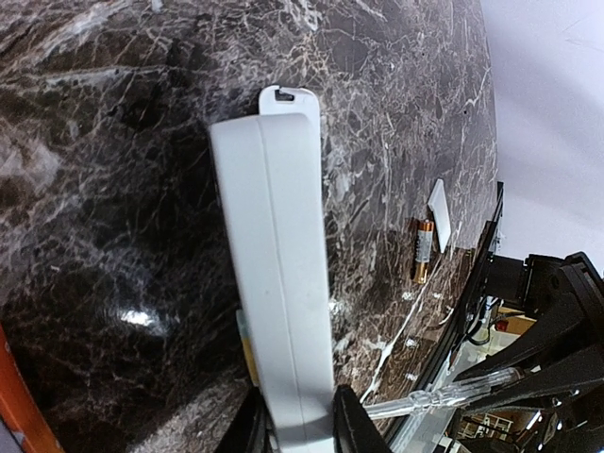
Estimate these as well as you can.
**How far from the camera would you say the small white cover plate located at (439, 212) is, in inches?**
Approximately 9.0 in

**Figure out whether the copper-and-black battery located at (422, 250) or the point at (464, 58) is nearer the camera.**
The copper-and-black battery located at (422, 250)

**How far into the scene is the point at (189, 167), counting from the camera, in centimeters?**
Approximately 8.2 cm

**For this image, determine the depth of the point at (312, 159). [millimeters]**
Approximately 62 mm

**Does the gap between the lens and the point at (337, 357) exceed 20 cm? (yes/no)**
No

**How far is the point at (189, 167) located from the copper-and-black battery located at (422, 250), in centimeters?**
Approximately 16.8 cm

